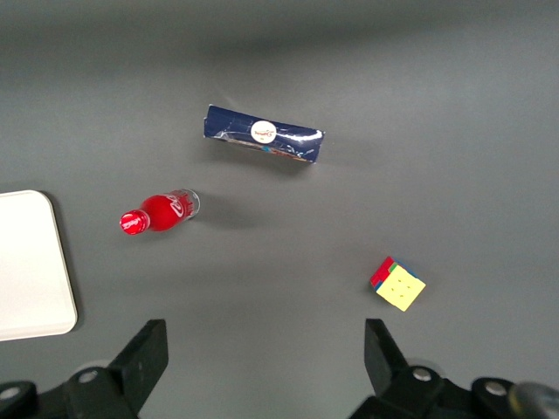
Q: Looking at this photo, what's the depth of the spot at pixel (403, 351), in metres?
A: 0.602 metres.
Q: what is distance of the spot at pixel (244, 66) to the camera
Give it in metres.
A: 0.542 metres.
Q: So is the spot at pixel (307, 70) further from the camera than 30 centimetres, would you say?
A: Yes.
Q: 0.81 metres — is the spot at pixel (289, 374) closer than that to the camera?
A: Yes.
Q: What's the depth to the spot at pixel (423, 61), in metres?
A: 0.530 metres.
